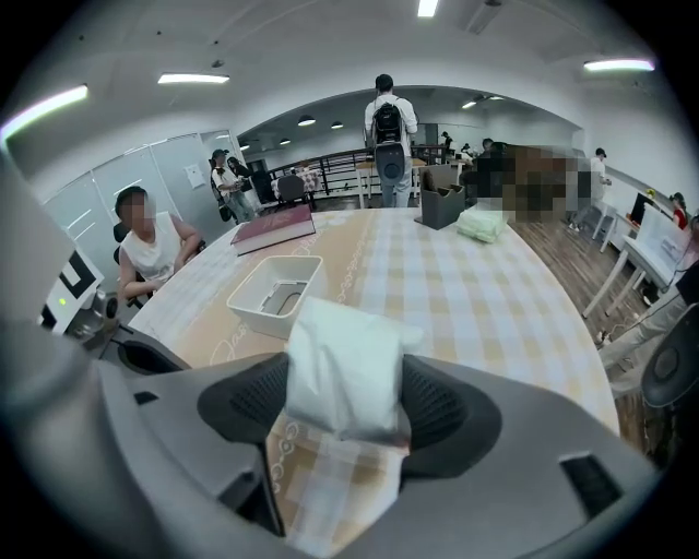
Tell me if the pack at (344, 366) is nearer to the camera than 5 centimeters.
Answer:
nope
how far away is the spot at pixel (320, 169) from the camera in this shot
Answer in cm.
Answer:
roughly 279.3 centimeters
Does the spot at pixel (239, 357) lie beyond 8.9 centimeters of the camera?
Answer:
yep
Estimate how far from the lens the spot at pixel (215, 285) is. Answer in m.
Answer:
roughly 0.375 meters
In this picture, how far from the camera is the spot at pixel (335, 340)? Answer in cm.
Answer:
roughly 9.1 centimeters
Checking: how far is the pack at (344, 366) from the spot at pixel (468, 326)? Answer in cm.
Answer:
roughly 21.5 centimeters
